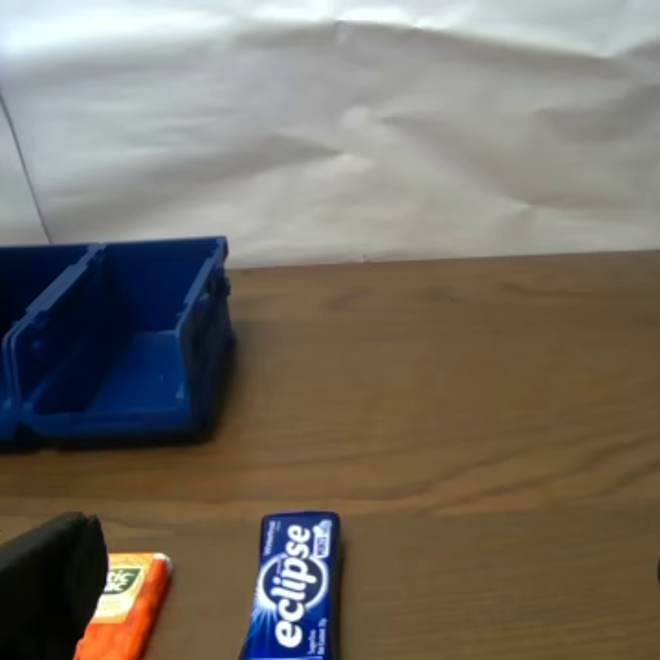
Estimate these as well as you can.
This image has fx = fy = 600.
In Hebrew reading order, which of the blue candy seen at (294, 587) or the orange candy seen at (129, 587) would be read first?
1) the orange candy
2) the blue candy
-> 2) the blue candy
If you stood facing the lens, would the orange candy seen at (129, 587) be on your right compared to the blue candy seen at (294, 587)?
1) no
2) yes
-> 2) yes
